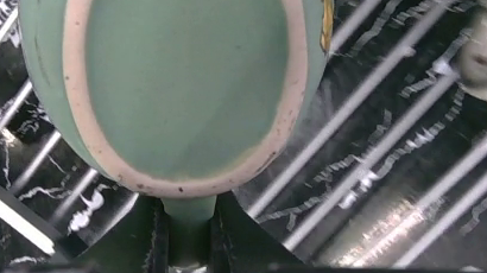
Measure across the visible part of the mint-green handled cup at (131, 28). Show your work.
Physical size ≈ 6.3 cm
Edge pixels: (21, 28), (330, 28)
Size in the image = 330 − 21 = 309 px
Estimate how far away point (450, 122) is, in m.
0.249
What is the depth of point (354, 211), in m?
0.262
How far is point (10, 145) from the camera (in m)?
0.266
